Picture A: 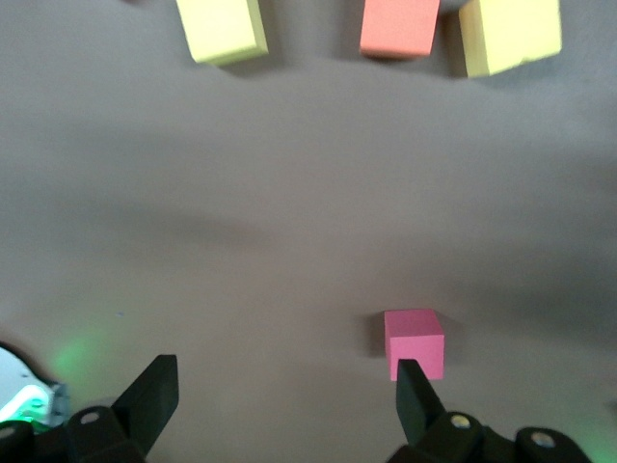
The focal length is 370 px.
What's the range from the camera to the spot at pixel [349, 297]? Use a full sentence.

From the viewpoint of this photo, the spot at pixel [349, 297] is 46.7 centimetres away.

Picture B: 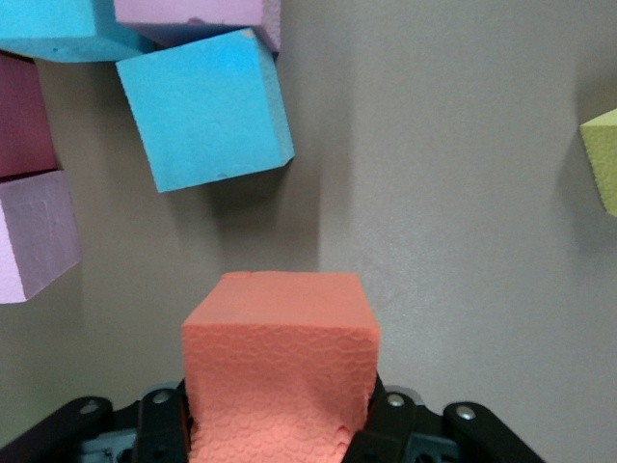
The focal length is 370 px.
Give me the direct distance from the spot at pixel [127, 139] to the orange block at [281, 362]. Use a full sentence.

The estimated distance from the orange block at [281, 362] to the spot at pixel [127, 139] is 17.8 centimetres.

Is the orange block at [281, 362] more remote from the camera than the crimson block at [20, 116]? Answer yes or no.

No.

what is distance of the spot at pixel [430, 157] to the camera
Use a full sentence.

The camera's distance to the spot at pixel [430, 157] comes out to 22.1 centimetres.

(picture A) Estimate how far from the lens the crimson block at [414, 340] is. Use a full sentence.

The crimson block at [414, 340] is at a depth of 40.9 centimetres.

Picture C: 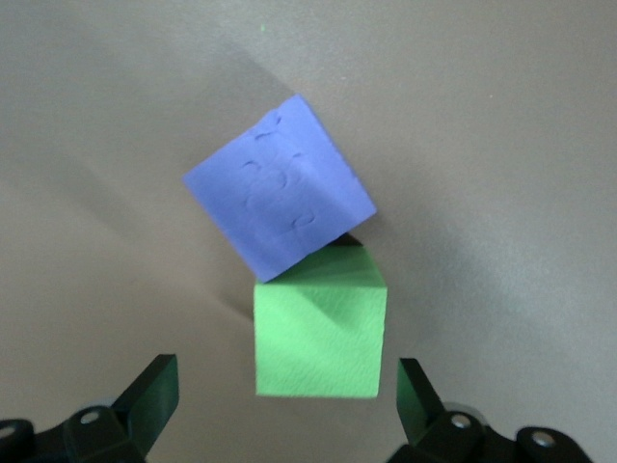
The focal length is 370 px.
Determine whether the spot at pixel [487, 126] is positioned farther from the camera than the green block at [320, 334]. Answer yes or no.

Yes.

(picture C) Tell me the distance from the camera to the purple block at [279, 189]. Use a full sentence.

By my estimate, the purple block at [279, 189] is 15.7 centimetres from the camera.

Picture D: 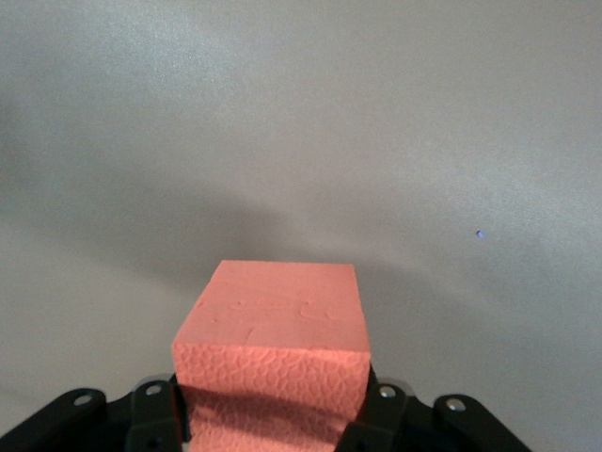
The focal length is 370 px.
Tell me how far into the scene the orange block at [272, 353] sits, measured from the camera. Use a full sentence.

Relative to the camera, the orange block at [272, 353] sits at a depth of 10.7 centimetres.

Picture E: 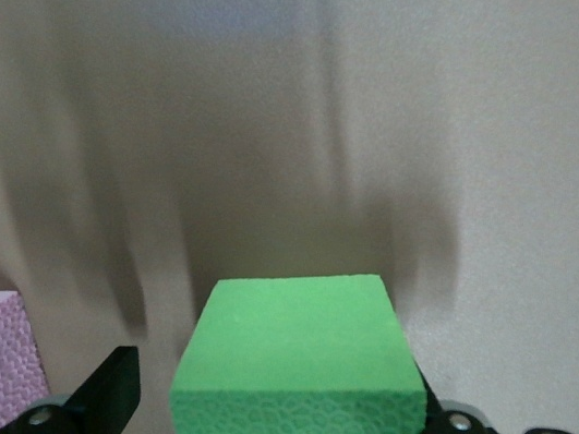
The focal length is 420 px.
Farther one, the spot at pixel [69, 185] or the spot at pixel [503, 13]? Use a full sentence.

Between the spot at pixel [69, 185] and the spot at pixel [503, 13], the object deeper in the scene is the spot at pixel [69, 185].

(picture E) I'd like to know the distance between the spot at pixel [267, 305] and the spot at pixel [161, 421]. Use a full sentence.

A straight line from the spot at pixel [267, 305] to the spot at pixel [161, 421] would be 8.5 centimetres long.

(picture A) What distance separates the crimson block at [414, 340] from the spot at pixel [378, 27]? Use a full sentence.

The crimson block at [414, 340] and the spot at pixel [378, 27] sit about 31.1 centimetres from each other.

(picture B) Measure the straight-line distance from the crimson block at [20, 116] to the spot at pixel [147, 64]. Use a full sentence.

The 3D distance between the crimson block at [20, 116] and the spot at pixel [147, 64] comes to 9.3 centimetres.

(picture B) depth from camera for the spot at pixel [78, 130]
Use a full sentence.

From the lens, the spot at pixel [78, 130] is about 22.2 centimetres away.

